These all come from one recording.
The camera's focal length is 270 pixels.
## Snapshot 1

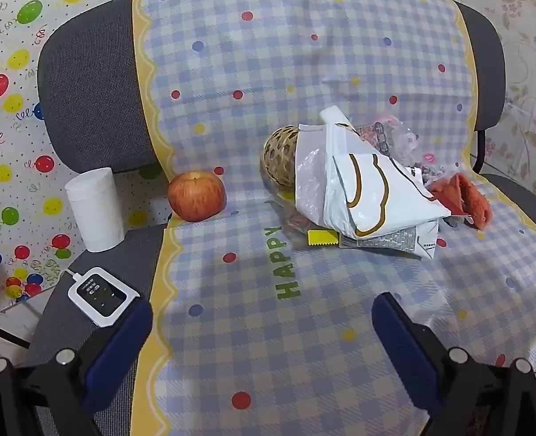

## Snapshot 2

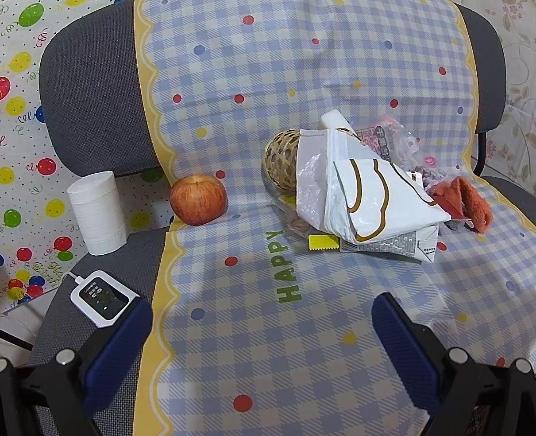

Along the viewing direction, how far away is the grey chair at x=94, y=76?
About 28.9 cm from the camera.
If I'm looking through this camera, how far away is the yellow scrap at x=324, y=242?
Depth: 22.7 cm.
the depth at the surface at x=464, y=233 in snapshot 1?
About 30.3 cm.
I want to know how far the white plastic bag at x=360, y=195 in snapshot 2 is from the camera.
That's 21.6 cm.
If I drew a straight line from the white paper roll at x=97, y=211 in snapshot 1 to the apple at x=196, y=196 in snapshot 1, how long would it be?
14.2 cm
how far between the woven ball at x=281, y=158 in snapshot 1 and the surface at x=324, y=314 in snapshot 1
That's roughly 18.5 cm.
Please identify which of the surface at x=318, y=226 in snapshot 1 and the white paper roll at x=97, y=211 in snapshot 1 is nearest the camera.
The surface at x=318, y=226 in snapshot 1 is closer to the camera.
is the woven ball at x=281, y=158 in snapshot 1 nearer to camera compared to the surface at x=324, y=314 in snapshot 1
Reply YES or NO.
NO
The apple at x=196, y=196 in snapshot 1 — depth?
The camera is 35.7 cm from the apple at x=196, y=196 in snapshot 1.
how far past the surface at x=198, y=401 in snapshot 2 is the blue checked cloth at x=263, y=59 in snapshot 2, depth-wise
13.0 cm.
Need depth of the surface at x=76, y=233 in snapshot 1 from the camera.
The camera is 49.6 cm from the surface at x=76, y=233 in snapshot 1.
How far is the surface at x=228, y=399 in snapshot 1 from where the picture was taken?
About 18.3 cm from the camera.
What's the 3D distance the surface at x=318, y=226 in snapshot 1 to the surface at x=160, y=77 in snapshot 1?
I get 28.0 cm.
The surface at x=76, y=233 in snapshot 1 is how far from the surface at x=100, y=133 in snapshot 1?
Estimated: 29.6 cm.
